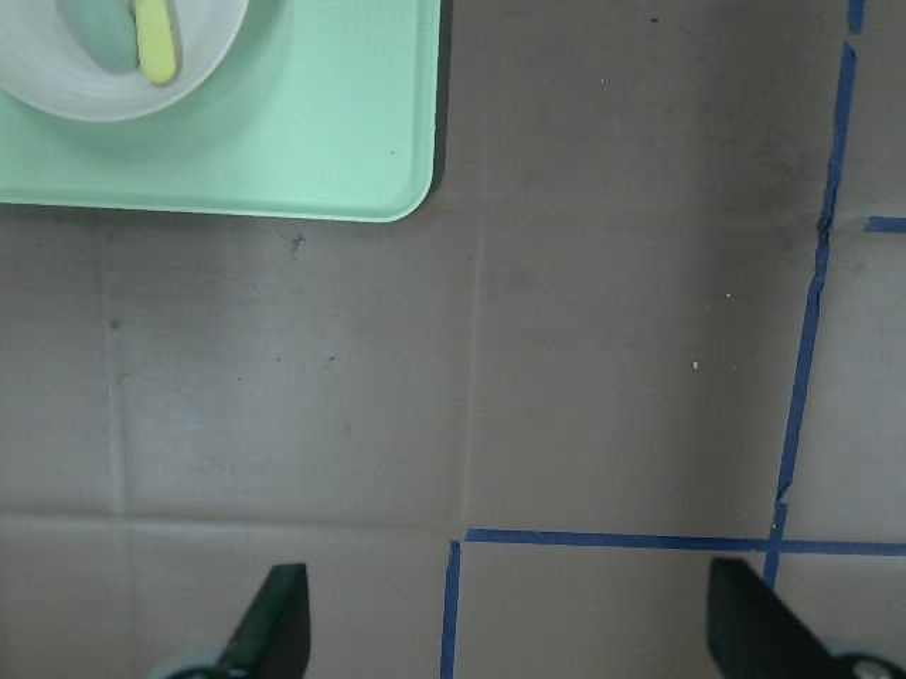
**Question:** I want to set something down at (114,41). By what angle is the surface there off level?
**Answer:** 14 degrees

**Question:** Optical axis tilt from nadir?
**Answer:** 12 degrees

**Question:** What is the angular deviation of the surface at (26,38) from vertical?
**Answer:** 88 degrees

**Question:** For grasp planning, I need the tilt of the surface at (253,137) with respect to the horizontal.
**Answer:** 0 degrees

